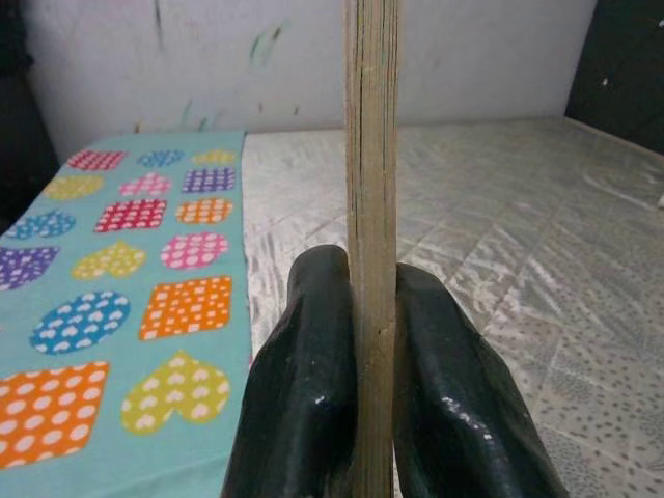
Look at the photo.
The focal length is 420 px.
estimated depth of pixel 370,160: 79mm
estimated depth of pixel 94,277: 732mm
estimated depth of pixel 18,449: 461mm
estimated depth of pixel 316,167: 1151mm
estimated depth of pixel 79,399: 517mm
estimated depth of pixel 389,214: 80mm
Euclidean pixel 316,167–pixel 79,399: 799mm
